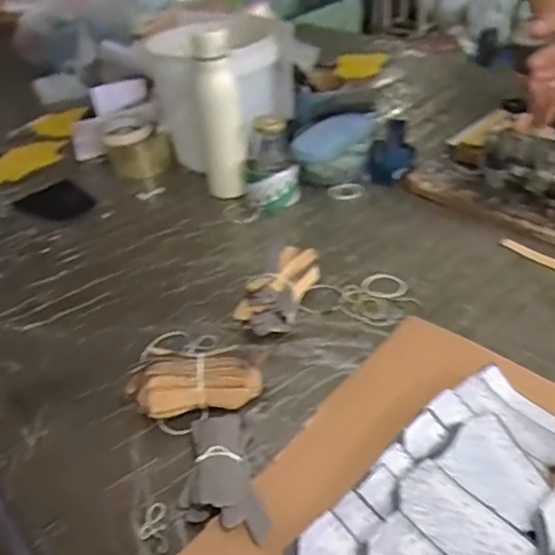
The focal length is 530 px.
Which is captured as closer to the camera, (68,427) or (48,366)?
(68,427)

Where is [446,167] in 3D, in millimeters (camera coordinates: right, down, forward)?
(259, -169, 816)

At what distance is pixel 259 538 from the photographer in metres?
0.398

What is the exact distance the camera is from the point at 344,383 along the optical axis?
51.5 cm

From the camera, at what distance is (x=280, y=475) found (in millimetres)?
442

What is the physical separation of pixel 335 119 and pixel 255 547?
63.0 centimetres

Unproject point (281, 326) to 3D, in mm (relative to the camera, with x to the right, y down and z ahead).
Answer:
(4, 52, 573)

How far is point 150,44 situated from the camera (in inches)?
34.29

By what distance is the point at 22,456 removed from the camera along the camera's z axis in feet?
1.559

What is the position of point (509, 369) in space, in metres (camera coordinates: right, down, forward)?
(0.214, 0.085, 0.491)

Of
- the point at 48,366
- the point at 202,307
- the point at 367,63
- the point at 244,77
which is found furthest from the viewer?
the point at 367,63

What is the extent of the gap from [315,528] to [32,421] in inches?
11.53

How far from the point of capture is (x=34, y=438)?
49.7cm

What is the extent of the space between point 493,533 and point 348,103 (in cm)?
63.9

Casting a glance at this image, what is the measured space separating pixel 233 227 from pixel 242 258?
0.080 meters

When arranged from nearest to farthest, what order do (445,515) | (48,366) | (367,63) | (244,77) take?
1. (445,515)
2. (48,366)
3. (244,77)
4. (367,63)

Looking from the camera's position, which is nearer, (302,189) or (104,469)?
(104,469)

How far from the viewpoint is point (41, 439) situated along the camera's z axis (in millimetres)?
495

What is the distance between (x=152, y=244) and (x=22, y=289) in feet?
0.586

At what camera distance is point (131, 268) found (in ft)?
2.334

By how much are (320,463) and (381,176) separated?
49.4cm

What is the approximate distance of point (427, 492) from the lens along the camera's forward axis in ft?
1.324

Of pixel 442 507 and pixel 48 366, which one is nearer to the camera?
pixel 442 507
